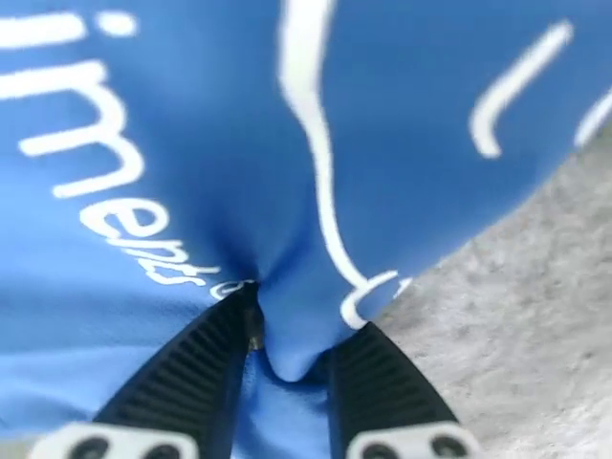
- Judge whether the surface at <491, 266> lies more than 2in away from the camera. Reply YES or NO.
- YES
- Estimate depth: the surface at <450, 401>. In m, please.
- 0.176m
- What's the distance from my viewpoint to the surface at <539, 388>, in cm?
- 17.3cm
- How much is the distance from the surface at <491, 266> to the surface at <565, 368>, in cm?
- 7.8cm
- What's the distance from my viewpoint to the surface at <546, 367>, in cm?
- 16.0cm
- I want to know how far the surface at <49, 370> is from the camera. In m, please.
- 0.135m
